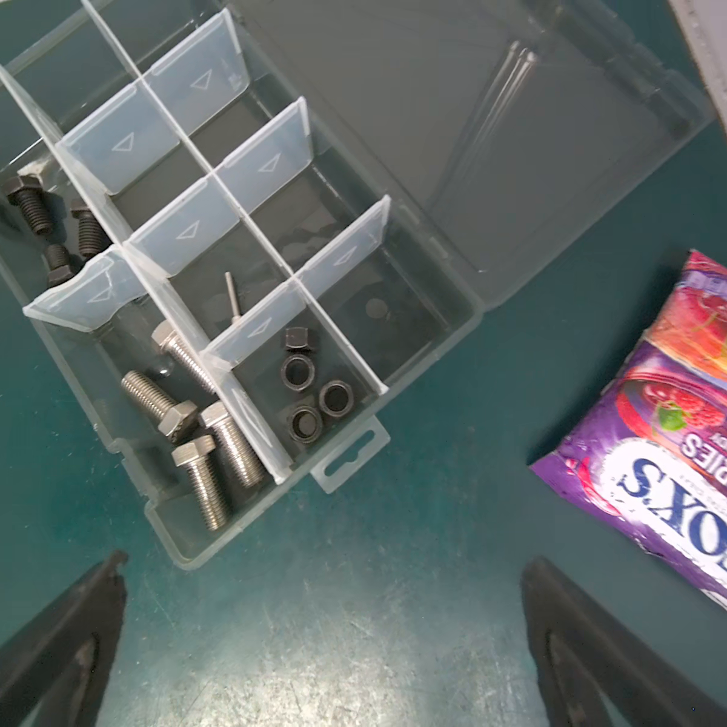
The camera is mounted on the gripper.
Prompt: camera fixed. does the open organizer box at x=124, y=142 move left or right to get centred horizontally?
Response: Right.

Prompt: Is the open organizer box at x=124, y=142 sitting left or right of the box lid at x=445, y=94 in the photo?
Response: Left.

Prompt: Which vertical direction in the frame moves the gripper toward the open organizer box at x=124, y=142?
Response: Up.

